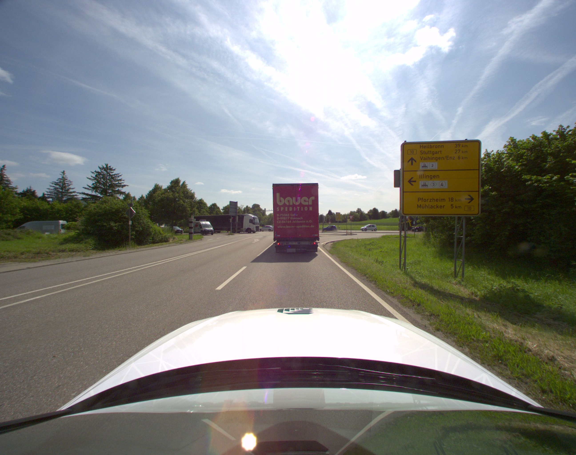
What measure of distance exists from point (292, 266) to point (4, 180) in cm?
7177

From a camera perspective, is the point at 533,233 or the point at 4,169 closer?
the point at 533,233

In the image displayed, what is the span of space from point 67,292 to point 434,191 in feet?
35.3

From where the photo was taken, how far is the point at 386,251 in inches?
543

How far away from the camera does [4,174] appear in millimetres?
46126

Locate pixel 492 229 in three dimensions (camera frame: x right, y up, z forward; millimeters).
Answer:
(7625, -121, 8209)

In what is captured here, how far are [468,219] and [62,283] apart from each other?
15.1 m

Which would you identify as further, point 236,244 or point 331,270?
point 236,244

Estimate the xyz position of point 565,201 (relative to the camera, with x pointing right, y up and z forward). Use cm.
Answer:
(911, 82, 717)

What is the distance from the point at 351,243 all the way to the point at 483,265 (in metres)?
12.5

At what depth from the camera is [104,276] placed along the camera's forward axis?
6.76 meters

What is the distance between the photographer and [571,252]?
21.2 feet

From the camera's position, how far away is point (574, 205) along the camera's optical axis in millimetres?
6928

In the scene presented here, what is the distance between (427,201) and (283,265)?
18.3ft

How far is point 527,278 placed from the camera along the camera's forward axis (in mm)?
6152

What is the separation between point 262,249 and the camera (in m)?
14.3

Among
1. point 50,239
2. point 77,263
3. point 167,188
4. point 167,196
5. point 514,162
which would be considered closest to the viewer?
point 514,162

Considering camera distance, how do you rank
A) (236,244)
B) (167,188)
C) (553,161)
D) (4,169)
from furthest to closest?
(4,169) → (167,188) → (236,244) → (553,161)

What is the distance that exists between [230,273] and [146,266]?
4.07m

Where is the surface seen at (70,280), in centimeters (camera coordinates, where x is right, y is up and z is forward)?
(-657, -160, 640)

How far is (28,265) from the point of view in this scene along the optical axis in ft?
28.0

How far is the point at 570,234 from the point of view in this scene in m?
6.58

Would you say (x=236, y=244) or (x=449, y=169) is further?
(x=236, y=244)
